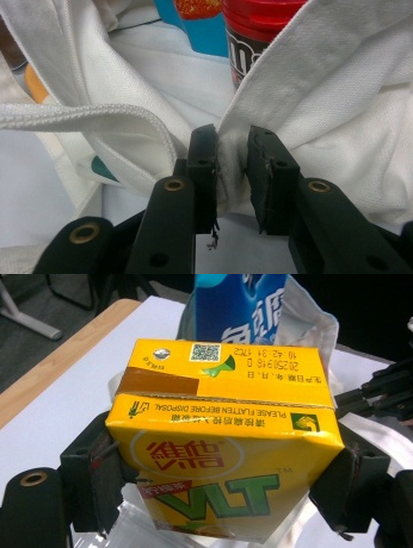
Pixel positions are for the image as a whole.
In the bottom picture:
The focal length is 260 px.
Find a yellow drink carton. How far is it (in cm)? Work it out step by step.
Location: (221, 453)
Endpoints: (112, 435), (343, 447)
Size in the image = √((343 − 112)² + (447 − 435)²) = 231 px
Actual size ≈ 6.7 cm
Distance from the camera = focal length × actual size ÷ size in the image = 260 × 6.7 ÷ 231 = 7.5 cm
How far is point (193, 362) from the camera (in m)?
0.091
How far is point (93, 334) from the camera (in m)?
0.505
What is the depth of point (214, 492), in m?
0.101
